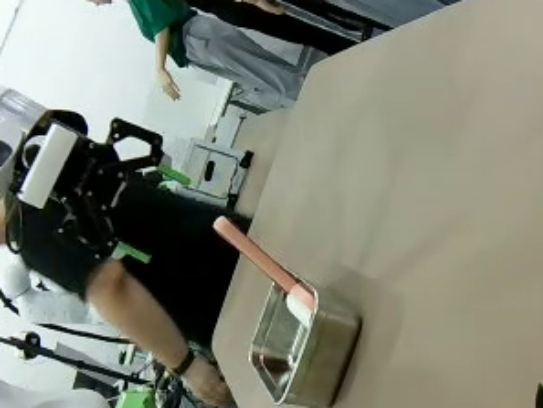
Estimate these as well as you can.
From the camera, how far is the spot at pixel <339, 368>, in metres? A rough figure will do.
0.65 metres

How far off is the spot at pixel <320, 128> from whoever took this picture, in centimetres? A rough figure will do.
107 centimetres

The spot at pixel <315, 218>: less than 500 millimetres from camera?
No

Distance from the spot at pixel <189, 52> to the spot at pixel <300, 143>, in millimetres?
2160 millimetres

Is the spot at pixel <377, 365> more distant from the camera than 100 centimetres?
No

